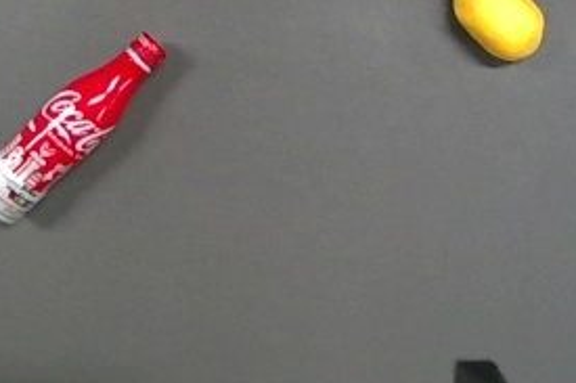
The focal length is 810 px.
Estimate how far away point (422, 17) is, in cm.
68.8
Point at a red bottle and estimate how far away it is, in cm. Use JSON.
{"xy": [78, 118], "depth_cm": 65.6}
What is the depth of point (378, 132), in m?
0.686
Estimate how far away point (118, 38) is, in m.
0.692
